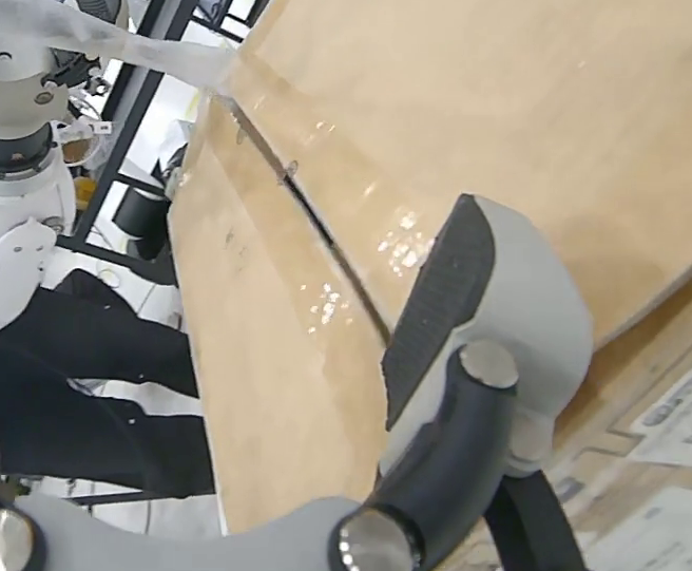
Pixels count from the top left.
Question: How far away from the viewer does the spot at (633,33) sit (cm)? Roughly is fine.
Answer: roughly 13 cm

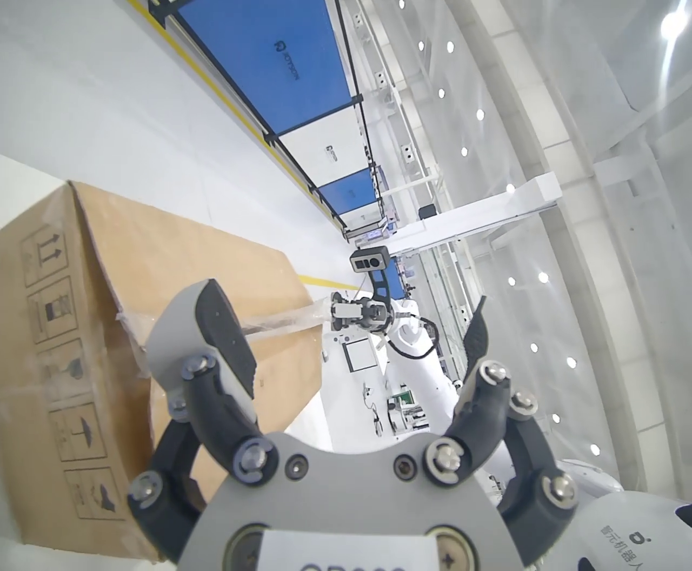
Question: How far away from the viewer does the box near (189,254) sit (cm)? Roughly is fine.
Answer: roughly 22 cm

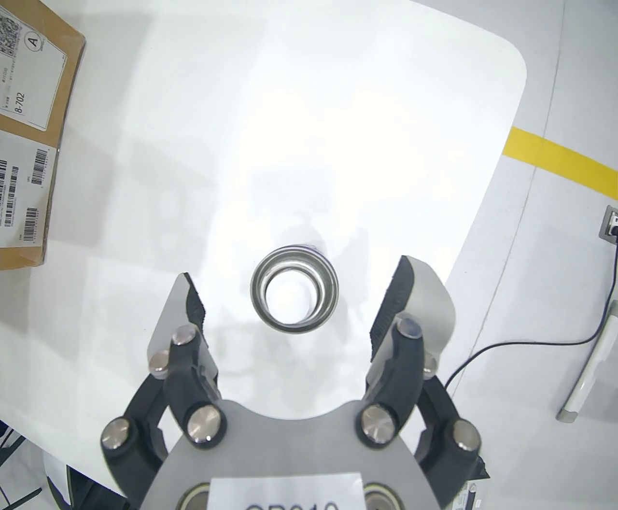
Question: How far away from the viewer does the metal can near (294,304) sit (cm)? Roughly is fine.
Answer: roughly 21 cm

